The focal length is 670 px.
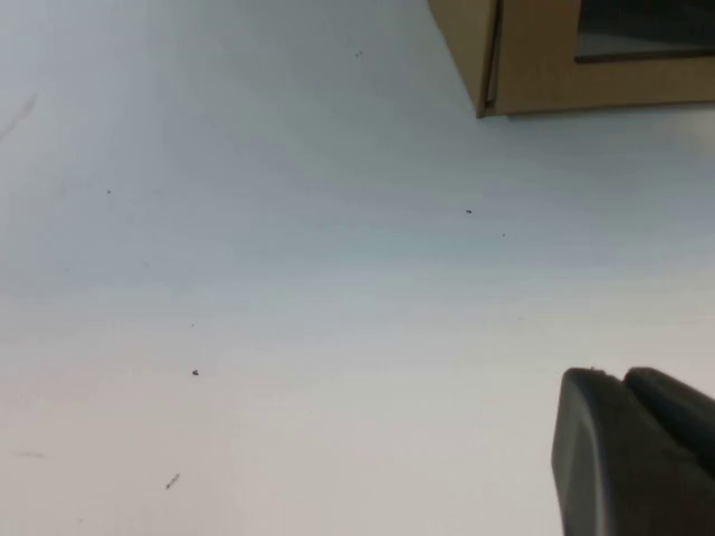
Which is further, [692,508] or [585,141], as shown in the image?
[585,141]

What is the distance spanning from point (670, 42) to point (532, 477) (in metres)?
0.291

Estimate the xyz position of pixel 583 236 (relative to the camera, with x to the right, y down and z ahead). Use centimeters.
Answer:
(11.7, -2.0, 34.1)

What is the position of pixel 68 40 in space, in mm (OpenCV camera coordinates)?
(-221, -186, 536)

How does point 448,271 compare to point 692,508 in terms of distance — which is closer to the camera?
point 692,508

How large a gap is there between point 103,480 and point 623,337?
21.5cm

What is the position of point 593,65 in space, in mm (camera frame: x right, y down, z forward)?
(143, -125, 401)

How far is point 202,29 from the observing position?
0.546 meters

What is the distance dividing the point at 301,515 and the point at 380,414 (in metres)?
0.050

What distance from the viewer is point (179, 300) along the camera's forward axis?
313 millimetres

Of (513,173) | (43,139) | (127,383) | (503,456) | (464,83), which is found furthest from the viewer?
(464,83)

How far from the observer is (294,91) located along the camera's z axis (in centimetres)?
46.6

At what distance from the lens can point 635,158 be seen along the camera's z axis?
39.2 centimetres

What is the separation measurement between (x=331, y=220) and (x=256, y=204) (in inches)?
1.73

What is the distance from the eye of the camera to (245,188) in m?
0.380

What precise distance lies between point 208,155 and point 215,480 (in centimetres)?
22.0

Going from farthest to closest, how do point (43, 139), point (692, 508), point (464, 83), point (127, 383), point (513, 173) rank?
point (464, 83)
point (43, 139)
point (513, 173)
point (127, 383)
point (692, 508)

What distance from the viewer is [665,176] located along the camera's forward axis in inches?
14.89

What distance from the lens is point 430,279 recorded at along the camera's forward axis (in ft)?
1.047

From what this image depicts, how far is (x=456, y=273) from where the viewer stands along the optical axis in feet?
1.057

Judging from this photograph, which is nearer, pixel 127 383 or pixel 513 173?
pixel 127 383

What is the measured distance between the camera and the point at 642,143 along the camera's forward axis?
0.404 metres
